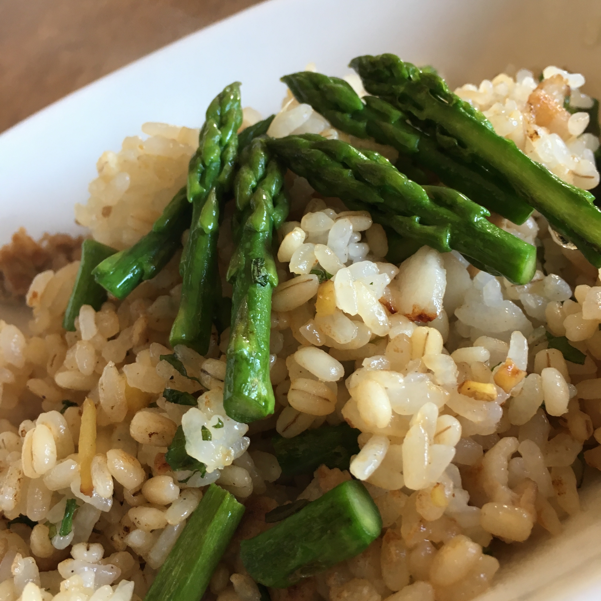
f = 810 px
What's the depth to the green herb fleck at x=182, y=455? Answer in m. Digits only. 0.141
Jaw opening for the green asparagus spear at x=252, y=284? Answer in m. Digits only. 0.008
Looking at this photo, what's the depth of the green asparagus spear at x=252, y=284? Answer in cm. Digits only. 14.0
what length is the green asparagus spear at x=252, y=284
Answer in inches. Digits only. 1.9
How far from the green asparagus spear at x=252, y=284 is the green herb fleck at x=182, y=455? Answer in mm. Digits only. 32
